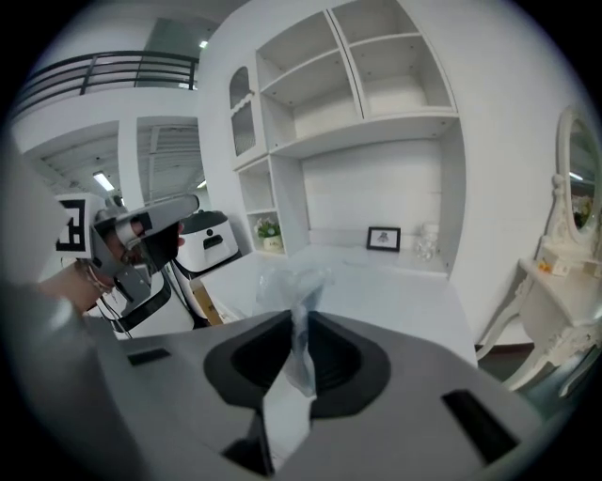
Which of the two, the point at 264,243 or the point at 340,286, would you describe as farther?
the point at 264,243

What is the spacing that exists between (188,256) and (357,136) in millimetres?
1215

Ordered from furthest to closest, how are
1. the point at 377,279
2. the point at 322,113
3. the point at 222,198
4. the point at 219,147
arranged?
1. the point at 222,198
2. the point at 219,147
3. the point at 322,113
4. the point at 377,279

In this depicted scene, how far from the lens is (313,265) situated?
2.029 feet

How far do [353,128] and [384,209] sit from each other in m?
0.39

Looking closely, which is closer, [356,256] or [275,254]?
[356,256]

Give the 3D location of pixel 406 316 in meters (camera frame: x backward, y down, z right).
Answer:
(-0.286, 0.188, 0.263)

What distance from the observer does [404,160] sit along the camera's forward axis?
0.48 m

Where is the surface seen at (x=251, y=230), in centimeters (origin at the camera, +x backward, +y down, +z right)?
(-82.5, -6.8, -30.9)

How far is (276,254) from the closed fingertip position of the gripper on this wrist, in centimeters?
68.6

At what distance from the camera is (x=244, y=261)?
0.76m

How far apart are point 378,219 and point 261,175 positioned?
744mm

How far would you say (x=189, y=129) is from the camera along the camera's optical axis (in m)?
1.46

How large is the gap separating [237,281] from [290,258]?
10.88 inches

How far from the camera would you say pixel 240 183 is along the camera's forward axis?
0.73 metres

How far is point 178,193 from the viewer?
15.267 feet

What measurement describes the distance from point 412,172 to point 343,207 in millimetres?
364

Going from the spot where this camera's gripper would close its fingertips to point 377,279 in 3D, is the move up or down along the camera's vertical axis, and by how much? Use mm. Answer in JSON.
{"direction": "down", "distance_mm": 77}

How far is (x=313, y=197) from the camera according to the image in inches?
31.17

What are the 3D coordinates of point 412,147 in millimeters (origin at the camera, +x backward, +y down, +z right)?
(-437, -397, 458)

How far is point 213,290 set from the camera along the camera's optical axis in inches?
20.28

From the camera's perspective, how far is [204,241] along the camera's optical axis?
36.76 inches

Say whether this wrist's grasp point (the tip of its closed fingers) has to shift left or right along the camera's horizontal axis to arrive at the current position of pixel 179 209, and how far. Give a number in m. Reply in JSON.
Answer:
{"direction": "left", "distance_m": 0.141}

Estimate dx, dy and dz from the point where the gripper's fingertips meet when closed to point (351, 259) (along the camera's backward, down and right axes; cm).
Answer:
(-49.5, 2.6, 22.0)

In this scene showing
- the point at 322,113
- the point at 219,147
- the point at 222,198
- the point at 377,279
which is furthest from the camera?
the point at 222,198

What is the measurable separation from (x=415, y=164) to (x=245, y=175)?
33.91 inches

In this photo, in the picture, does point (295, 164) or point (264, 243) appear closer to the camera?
point (295, 164)
